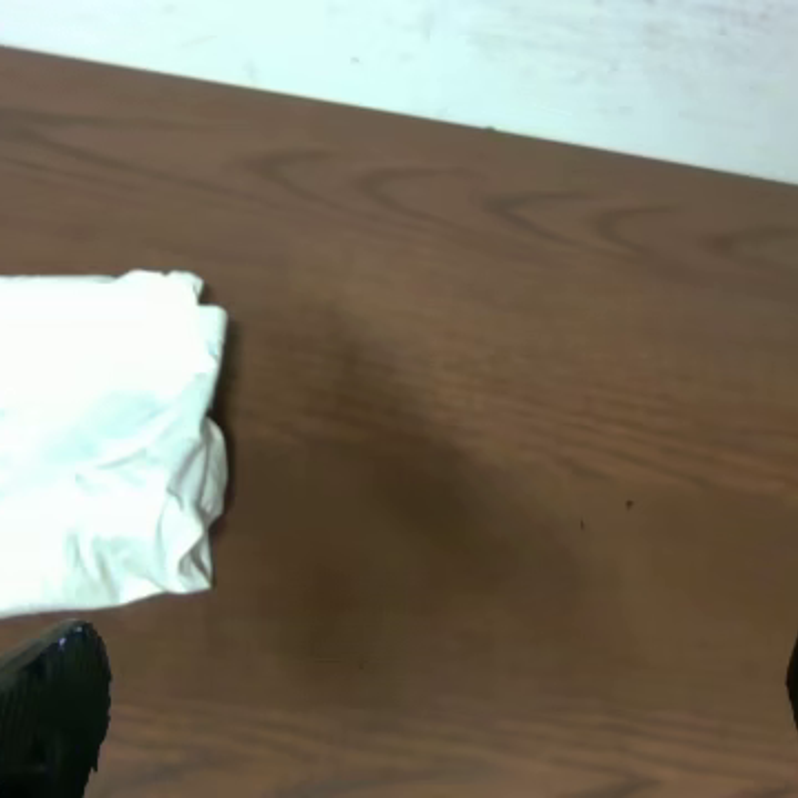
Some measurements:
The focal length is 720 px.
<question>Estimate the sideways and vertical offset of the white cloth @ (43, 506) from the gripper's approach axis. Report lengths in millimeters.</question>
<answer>190 to the left; 127 down</answer>
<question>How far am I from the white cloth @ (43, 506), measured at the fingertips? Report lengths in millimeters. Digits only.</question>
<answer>315</answer>
